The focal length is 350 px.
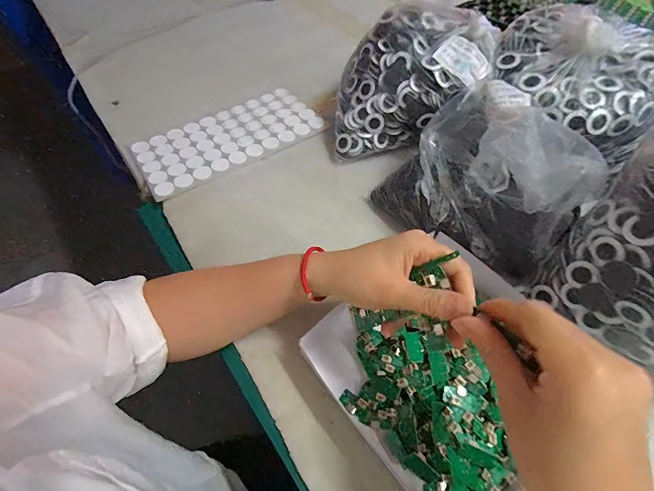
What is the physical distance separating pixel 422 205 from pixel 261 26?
0.60m

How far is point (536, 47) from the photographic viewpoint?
1.438 ft

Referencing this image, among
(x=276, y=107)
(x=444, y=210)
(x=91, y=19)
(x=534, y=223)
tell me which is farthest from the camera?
(x=91, y=19)

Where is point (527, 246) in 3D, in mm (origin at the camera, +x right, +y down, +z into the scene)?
(216, 1, 391)

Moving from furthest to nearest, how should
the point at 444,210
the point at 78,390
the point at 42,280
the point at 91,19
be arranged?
1. the point at 91,19
2. the point at 444,210
3. the point at 42,280
4. the point at 78,390

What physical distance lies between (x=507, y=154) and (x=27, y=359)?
0.41 metres

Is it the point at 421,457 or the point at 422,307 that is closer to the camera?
the point at 422,307

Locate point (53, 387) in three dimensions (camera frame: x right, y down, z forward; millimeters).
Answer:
(-193, 100, 242)

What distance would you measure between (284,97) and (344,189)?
0.24 meters

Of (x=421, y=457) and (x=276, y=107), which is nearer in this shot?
(x=421, y=457)

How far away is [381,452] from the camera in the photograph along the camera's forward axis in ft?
1.07

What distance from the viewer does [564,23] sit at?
1.426 feet

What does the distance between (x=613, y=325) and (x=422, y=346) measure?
171 millimetres

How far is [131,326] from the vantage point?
1.057 ft

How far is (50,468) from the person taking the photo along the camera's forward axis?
0.21 metres

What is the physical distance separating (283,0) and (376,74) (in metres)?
0.50

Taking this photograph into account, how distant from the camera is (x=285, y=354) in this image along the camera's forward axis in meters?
0.38

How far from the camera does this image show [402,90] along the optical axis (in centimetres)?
46.1

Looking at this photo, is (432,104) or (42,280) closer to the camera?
(42,280)

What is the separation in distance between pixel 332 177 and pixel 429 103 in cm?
16.2

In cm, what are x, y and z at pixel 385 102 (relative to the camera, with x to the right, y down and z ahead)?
(7.9, -19.4, 47.6)

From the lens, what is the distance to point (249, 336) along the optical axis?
1.276 feet

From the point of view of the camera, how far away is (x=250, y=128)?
1.839 feet
